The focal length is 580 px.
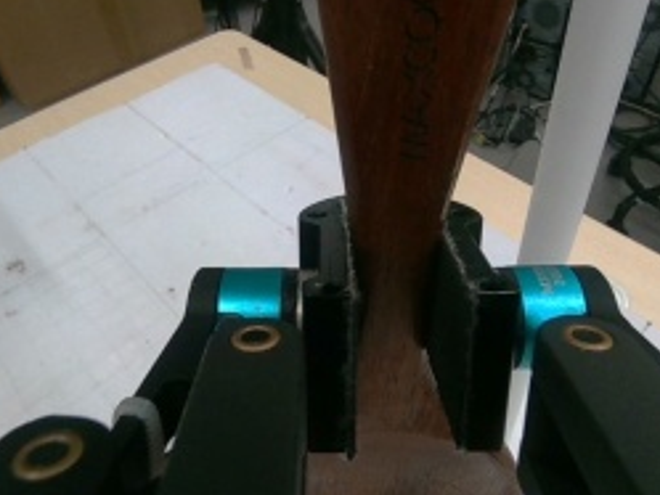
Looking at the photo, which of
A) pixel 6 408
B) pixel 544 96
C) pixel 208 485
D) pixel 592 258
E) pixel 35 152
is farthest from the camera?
pixel 544 96

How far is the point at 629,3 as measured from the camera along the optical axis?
0.484 feet

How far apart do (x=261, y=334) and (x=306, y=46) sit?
5.381 feet

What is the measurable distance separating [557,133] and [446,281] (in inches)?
4.23

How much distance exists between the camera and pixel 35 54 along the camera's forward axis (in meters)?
1.81

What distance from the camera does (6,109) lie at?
1899mm

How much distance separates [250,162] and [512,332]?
0.55 metres

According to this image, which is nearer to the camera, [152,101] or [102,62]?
[152,101]

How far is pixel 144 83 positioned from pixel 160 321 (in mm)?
404

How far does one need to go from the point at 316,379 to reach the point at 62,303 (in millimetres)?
469

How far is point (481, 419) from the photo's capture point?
8.3 cm

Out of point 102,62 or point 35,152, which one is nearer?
point 35,152

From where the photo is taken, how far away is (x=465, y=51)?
6.5 cm

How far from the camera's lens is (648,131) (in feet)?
5.29

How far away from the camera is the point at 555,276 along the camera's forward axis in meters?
0.08

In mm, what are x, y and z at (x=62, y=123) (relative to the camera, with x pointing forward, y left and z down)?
(697, 329, -153)

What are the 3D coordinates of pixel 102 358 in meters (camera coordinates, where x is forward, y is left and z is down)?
(0.449, 0.177, 0.086)

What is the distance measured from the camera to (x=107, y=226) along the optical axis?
1.806ft

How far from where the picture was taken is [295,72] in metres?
0.75

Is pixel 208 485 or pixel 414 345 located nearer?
pixel 208 485

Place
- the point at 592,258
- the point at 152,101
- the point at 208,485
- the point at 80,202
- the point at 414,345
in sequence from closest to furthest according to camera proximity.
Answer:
the point at 208,485, the point at 414,345, the point at 592,258, the point at 80,202, the point at 152,101

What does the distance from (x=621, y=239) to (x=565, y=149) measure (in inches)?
14.69

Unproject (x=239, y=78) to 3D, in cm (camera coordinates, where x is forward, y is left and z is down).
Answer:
(72.0, 11.4, -21.5)
